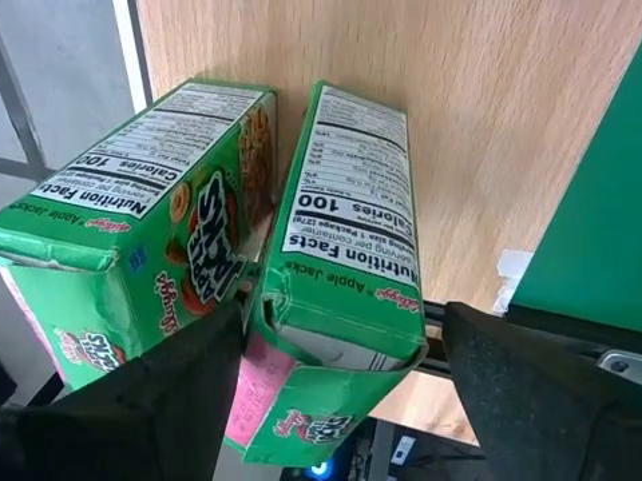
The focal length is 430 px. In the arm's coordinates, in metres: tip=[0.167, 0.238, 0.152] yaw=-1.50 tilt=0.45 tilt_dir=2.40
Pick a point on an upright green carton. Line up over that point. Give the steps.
Upright green carton: pixel (349, 241)
Going straight down, the gripper lands at: (344, 320)
Error right in the picture ≈ -0.003 m
Error up in the picture ≈ 0.018 m
Picture right, in the arm's axes = (cos(yaw), sin(yaw)) = (cos(-1.50), sin(-1.50)) = (0.071, -0.997)
Picture up, in the arm's axes = (-sin(yaw), cos(yaw)) = (0.997, 0.071)
Move = error right × picture right + error up × picture up = -0.003 × (0.071, -0.997) + 0.018 × (0.997, 0.071) = (0.018, 0.004) m
New position = tip + move = (0.167, 0.238) + (0.018, 0.004) = (0.185, 0.242) m
Distance to move = √(0.018² + 0.004²) = 0.018 m
Lined up already (within 0.02 m)? 0.018 < 0.02, so yes
